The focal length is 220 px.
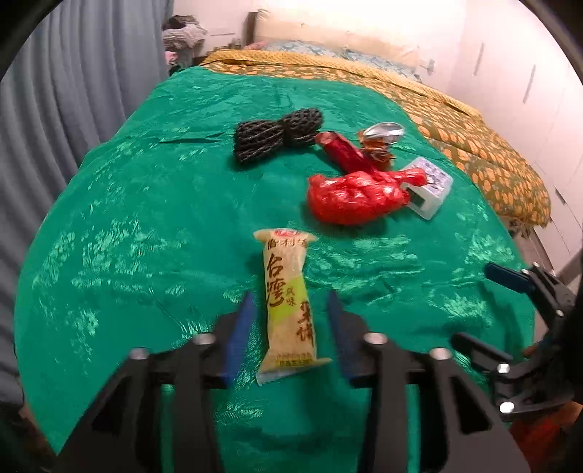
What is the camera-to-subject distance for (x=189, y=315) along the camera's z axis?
130 millimetres

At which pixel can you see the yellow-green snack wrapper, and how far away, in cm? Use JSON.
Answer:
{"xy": [284, 262], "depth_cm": 13.6}

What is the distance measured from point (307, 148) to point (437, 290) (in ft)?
0.74

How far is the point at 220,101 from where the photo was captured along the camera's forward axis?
1.246ft

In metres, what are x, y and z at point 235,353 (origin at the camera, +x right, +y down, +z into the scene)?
(-0.021, 0.042, 0.076)

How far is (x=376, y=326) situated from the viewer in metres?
0.14

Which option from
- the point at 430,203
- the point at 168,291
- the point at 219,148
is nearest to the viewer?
the point at 168,291

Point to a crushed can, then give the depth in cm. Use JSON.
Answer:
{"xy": [381, 133], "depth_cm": 21.0}

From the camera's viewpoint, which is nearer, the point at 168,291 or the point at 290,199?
the point at 168,291

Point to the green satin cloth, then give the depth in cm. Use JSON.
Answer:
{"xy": [146, 218], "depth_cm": 17.8}

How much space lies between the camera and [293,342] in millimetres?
113

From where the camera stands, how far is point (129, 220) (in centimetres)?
17.4

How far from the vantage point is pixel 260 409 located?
0.326ft

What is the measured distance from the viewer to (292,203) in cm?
20.5

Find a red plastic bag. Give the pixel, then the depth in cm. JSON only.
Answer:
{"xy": [353, 198], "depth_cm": 17.1}

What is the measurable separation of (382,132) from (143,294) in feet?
0.89

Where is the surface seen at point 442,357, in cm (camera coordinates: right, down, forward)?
(5.7, 4.3, 6.1)

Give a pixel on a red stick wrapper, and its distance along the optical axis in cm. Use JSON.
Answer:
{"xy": [343, 151], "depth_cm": 23.7}

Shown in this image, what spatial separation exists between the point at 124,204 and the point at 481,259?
0.40 metres

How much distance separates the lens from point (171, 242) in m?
0.17

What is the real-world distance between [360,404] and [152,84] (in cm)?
194.8
